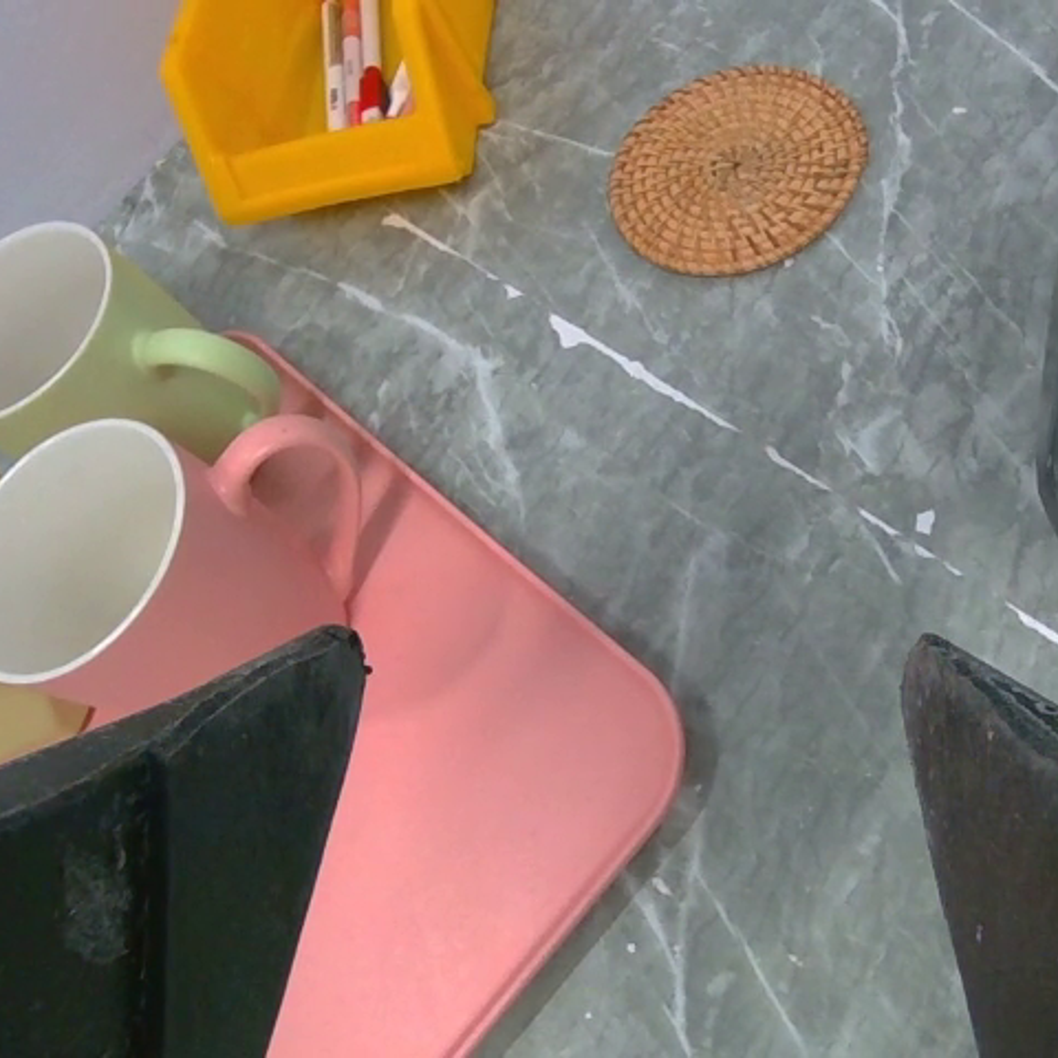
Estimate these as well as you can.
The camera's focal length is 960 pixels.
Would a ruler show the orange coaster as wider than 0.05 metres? yes
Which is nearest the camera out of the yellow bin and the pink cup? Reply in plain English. Should be the pink cup.
